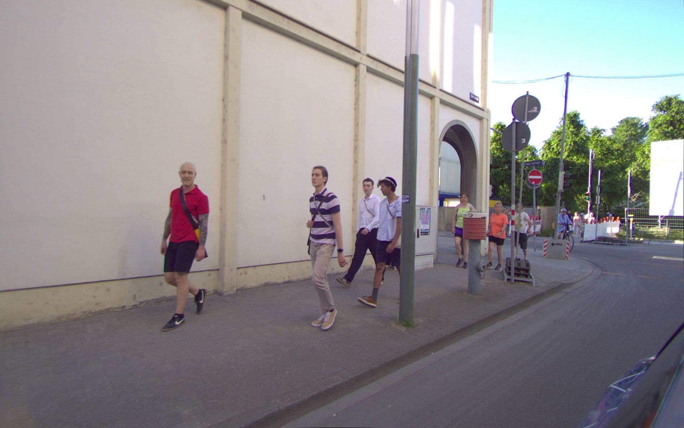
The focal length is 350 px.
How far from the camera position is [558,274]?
8457mm

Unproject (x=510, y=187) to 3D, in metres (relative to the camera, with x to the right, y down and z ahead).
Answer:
(20.35, -2.52, 41.52)

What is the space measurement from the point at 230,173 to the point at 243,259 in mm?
1286

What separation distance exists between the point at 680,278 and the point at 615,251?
6.40 meters

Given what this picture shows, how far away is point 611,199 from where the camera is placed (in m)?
40.0

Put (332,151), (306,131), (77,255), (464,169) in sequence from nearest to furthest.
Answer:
1. (77,255)
2. (306,131)
3. (332,151)
4. (464,169)

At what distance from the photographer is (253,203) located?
221 inches

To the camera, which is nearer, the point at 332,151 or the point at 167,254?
the point at 167,254

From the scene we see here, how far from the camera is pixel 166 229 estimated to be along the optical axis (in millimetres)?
4241

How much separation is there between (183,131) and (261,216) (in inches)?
66.1

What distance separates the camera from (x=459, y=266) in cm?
835

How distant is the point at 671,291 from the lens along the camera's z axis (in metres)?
6.91

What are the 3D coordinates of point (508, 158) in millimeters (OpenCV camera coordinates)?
(17801, -5176, 36695)

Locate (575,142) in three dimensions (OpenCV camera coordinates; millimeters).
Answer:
(20141, -5509, 29852)

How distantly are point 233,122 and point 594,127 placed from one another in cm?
4277

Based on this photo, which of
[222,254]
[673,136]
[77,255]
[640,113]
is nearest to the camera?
[77,255]

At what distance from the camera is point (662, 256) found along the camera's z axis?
482 inches

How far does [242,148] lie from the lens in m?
5.45

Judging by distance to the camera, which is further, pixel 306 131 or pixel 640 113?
pixel 640 113

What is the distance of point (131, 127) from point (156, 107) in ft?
1.37

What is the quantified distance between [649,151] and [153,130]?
35.3 m

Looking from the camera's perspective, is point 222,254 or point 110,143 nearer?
point 110,143

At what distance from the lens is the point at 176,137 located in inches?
188
